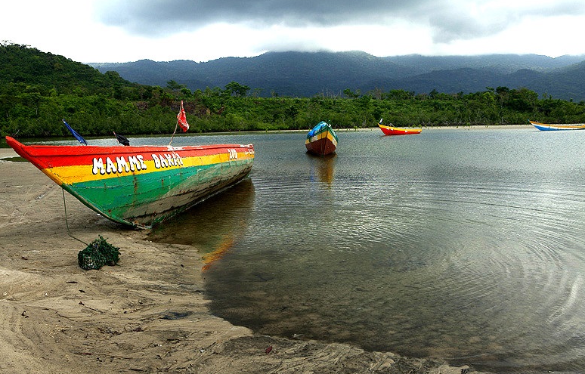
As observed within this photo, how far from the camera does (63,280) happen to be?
267 inches

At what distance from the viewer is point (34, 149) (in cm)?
885

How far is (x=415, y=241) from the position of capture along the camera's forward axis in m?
10.1

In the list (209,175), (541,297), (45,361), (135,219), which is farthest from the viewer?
(209,175)

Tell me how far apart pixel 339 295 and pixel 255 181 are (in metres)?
15.9

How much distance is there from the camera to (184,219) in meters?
13.3

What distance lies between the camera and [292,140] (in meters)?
67.2

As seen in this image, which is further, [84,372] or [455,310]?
[455,310]

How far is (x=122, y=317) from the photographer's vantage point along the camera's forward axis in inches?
226

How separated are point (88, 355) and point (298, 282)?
385 centimetres

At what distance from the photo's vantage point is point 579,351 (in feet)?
16.9

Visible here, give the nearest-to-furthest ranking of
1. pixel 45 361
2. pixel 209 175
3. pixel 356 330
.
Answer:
pixel 45 361 → pixel 356 330 → pixel 209 175

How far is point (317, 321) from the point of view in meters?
6.03

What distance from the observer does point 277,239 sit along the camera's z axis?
1053cm

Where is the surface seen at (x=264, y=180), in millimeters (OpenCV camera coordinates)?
(-1567, -331, 22581)

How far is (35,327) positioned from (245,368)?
252 cm

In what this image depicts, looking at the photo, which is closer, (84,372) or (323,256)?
(84,372)

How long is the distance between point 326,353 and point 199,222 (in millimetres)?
8518

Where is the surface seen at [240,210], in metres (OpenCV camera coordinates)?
(-1.86, 0.84, 14.70)

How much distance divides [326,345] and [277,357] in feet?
2.34

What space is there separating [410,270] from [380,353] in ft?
10.9

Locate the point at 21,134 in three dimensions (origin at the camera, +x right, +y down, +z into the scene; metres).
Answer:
(-50.09, -9.77, 75.25)

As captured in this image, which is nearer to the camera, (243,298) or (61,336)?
(61,336)
